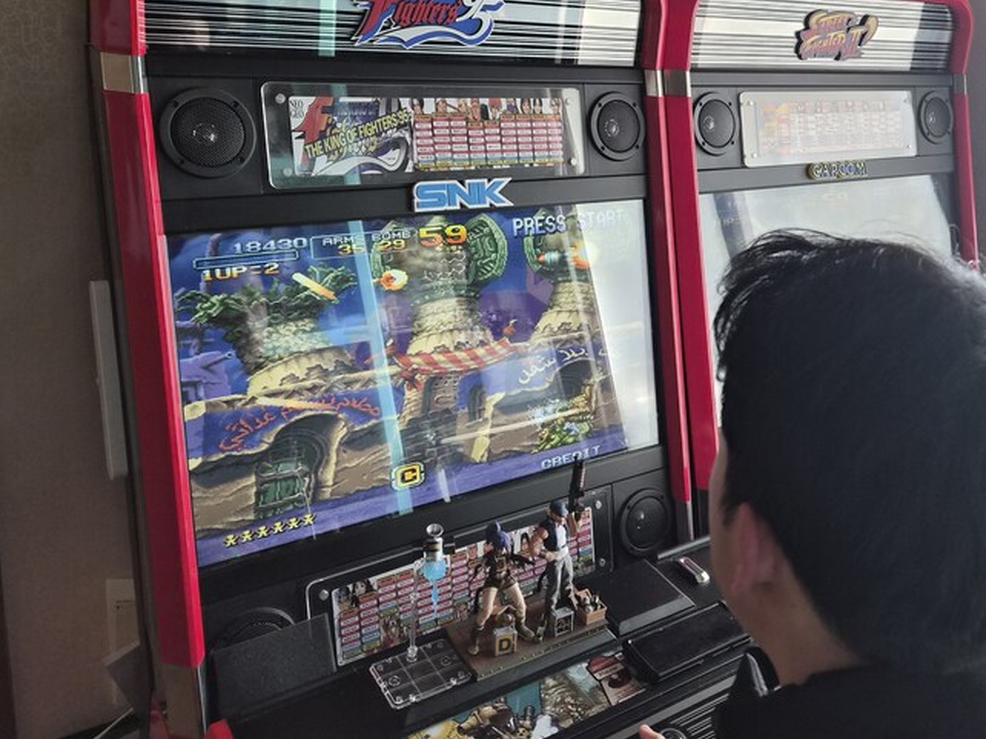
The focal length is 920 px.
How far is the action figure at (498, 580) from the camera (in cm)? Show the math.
Opposite edges: (487, 528), (480, 650)
True size ≈ 16.2 cm
Size in the image = √((487 - 480)² + (650 - 528)²) = 122 px
Distance = focal length × true size / size in the image = 920 × 16.2 / 122 = 122.2 cm
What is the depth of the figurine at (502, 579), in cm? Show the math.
Opposite edges: (497, 522), (474, 652)
True size ≈ 17.4 cm
Size in the image = √((497 - 474)² + (652 - 522)²) = 132 px
Distance = focal length × true size / size in the image = 920 × 17.4 / 132 = 121.3 cm
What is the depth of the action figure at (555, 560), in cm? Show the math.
Opposite edges: (546, 514), (554, 635)
True size ≈ 16.6 cm
Size in the image = √((554 - 546)² + (635 - 514)²) = 121 px
Distance = focal length × true size / size in the image = 920 × 16.6 / 121 = 126.2 cm
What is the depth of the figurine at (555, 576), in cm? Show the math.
Opposite edges: (545, 515), (554, 634)
True size ≈ 16.4 cm
Size in the image = √((554 - 545)² + (634 - 515)²) = 119 px
Distance = focal length × true size / size in the image = 920 × 16.4 / 119 = 126.8 cm
